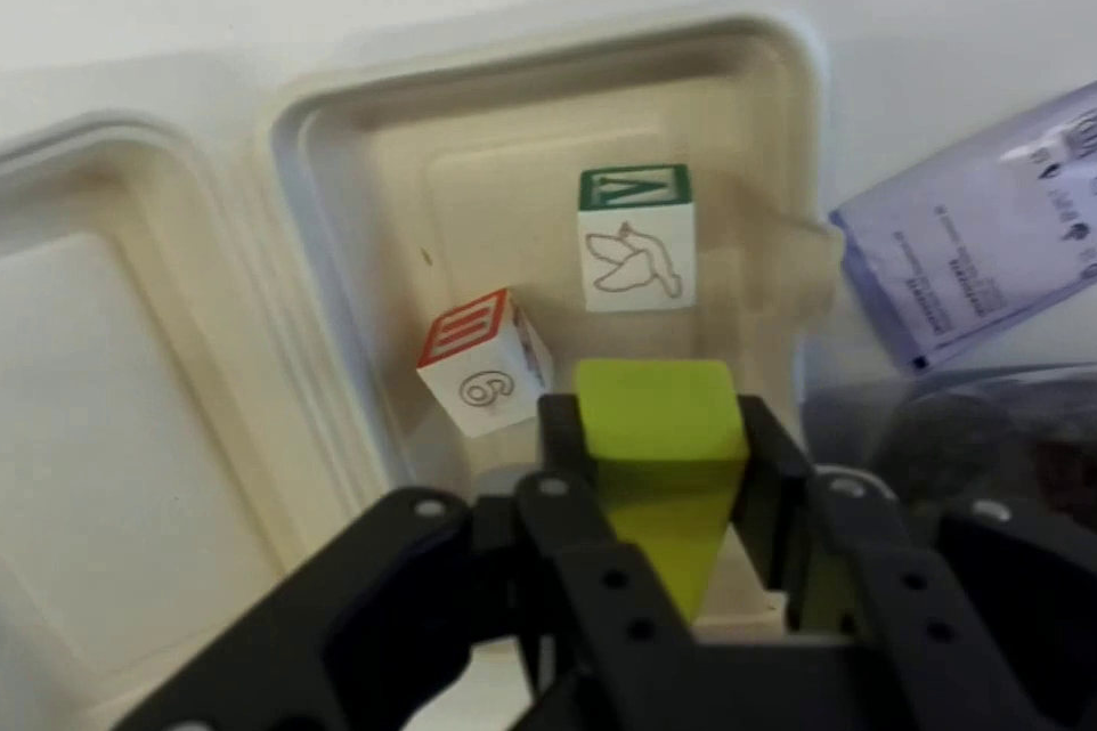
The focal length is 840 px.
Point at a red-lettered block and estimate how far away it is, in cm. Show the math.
Location: (486, 368)
Opposite edges: (449, 311), (522, 420)
Apparent span = √((522 − 449)² + (420 − 311)²) = 131 px
True span ≈ 4.3 cm
Depth = focal length × true span / apparent span = 840 × 4.3 / 131 = 27.6 cm
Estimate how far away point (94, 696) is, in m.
0.33
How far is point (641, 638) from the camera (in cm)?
8.8
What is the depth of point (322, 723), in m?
0.08
